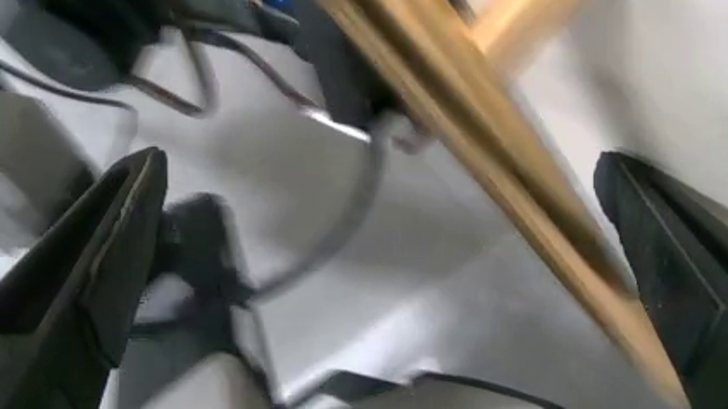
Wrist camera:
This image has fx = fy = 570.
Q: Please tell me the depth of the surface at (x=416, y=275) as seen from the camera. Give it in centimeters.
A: 93.4 centimeters
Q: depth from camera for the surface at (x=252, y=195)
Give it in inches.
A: 29.4 inches
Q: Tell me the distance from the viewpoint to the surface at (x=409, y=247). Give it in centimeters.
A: 87.7 centimeters
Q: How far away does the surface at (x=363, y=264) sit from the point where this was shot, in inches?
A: 34.9 inches
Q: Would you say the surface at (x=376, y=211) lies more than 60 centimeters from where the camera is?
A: yes
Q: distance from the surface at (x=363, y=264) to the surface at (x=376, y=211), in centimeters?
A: 12.6 centimeters
